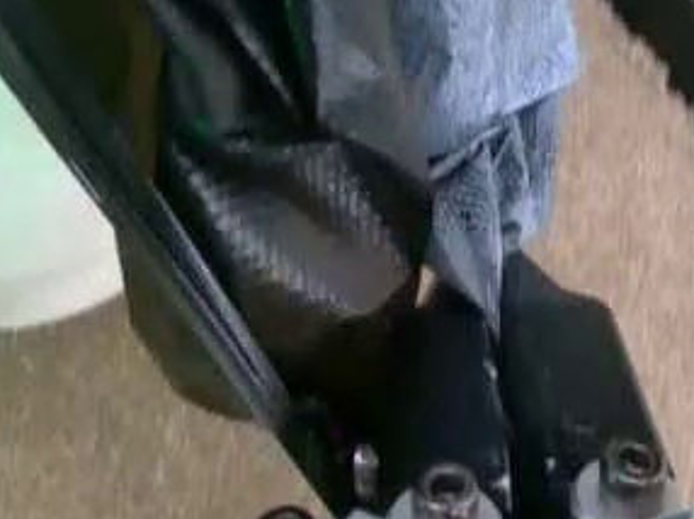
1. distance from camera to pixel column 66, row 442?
around 31.1 centimeters
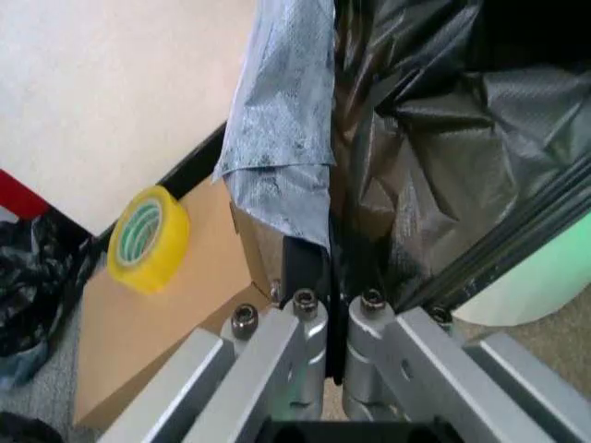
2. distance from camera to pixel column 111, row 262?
around 43.2 centimeters
